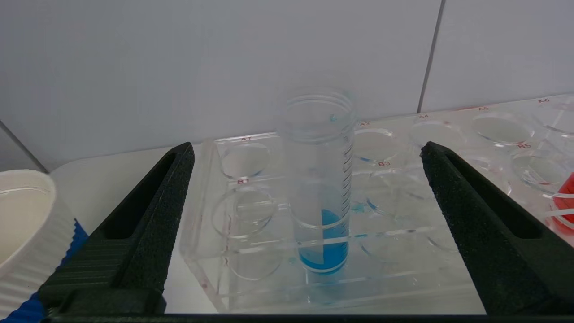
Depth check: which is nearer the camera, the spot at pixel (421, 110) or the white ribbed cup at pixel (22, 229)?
The white ribbed cup at pixel (22, 229).
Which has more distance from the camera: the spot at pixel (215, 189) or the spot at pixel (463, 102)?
The spot at pixel (463, 102).
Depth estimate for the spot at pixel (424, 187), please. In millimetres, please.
Approx. 217 millimetres.
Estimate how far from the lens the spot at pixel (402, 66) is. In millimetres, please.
Approx. 265 millimetres.
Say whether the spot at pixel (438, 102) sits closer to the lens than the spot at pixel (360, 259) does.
No.
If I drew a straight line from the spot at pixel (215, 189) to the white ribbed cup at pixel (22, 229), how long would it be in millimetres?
Approx. 132 millimetres.
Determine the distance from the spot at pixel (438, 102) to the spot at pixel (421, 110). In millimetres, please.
Approx. 18 millimetres.
